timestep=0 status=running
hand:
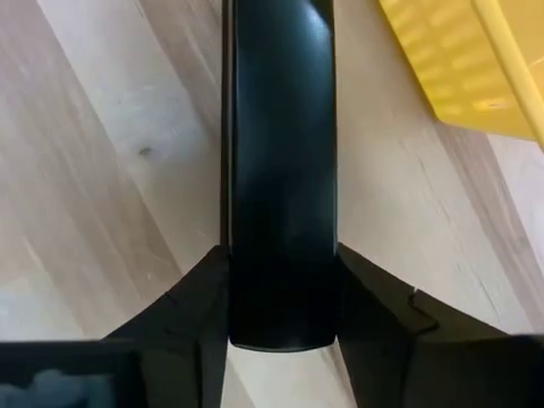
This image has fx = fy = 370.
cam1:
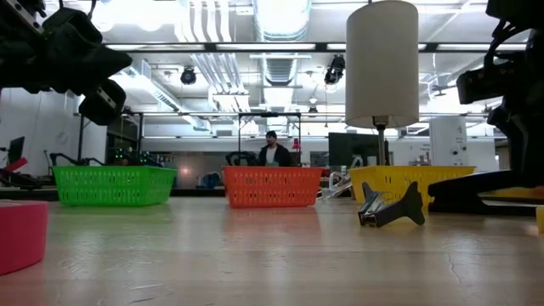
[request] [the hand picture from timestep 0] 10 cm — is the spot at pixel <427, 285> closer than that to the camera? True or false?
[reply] false
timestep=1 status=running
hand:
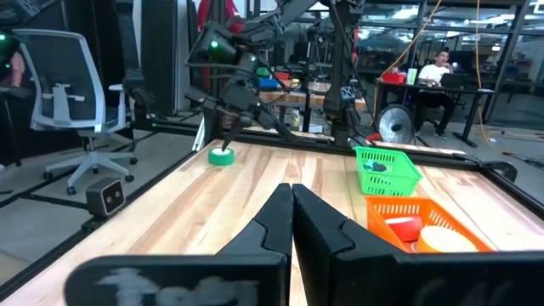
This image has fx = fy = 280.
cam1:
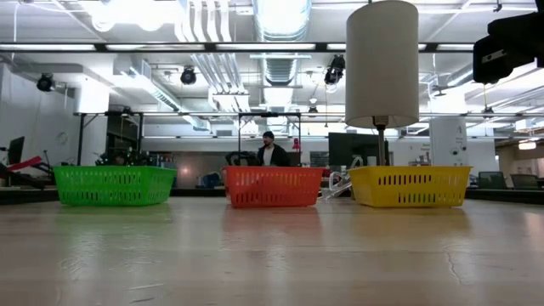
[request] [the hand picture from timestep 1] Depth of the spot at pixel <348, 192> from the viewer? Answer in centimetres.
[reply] approximately 55.7 cm
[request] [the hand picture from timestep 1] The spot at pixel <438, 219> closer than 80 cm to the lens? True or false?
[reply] true
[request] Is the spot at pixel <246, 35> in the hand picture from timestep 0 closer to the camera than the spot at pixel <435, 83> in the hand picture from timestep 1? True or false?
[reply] true
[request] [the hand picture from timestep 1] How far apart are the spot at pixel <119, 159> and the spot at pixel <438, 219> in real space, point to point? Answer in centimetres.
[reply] approximately 275.8 cm
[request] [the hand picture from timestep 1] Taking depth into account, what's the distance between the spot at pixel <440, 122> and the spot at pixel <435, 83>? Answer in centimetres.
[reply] approximately 54.2 cm
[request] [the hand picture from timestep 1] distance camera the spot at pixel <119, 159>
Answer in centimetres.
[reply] approximately 260.3 cm
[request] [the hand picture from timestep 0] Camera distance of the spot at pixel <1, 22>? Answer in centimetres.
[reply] approximately 11.9 cm
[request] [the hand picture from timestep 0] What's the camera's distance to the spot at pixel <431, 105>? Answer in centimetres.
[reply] approximately 14.4 cm
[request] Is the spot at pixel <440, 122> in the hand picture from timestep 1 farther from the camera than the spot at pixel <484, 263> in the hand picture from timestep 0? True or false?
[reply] true
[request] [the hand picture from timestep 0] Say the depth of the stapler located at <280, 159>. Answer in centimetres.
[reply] approximately 9.0 cm
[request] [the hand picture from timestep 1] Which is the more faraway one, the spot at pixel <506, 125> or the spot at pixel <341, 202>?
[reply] the spot at pixel <506, 125>
